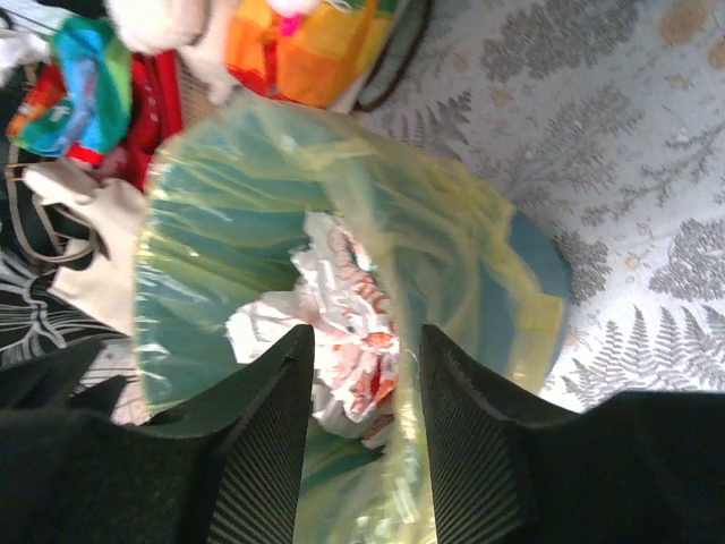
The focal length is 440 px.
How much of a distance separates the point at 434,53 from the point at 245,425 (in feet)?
1.527

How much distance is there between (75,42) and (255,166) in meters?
0.576

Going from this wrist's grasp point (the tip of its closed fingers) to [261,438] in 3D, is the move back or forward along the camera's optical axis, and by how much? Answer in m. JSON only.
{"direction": "back", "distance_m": 0.071}

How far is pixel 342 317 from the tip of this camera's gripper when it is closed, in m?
0.131

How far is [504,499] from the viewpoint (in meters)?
0.061

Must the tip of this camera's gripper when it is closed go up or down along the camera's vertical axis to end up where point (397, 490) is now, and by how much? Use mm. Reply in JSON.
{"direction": "down", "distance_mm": 54}

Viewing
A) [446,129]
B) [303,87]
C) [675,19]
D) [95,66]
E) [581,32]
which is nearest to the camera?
[675,19]

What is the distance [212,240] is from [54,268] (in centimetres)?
62.0

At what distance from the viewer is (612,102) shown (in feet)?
1.142

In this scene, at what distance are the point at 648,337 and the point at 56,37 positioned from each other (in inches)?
32.21

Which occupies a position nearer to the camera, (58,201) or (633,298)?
(633,298)

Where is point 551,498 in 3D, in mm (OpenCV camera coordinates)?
(21, 25, 50)

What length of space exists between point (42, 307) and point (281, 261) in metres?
0.610

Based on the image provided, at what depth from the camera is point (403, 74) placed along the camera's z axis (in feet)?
1.558

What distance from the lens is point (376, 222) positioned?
0.528 ft

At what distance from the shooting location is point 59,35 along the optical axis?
0.616 metres

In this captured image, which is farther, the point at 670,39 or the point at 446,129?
the point at 446,129

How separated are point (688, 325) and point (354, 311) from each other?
252mm

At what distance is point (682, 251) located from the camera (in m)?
0.322

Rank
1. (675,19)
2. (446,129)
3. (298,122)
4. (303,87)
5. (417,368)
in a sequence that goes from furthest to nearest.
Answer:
1. (303,87)
2. (446,129)
3. (675,19)
4. (298,122)
5. (417,368)

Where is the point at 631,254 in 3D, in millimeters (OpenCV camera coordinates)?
(211, -19, 344)

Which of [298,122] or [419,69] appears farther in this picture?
[419,69]

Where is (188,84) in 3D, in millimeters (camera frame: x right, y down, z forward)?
(-243, -268, 603)

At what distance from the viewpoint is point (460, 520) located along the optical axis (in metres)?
0.083

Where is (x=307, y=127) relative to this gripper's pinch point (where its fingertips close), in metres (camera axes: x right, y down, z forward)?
(-0.023, -0.081, 0.033)

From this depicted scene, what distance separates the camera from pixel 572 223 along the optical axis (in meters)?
0.372

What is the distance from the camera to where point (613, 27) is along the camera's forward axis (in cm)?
34.3
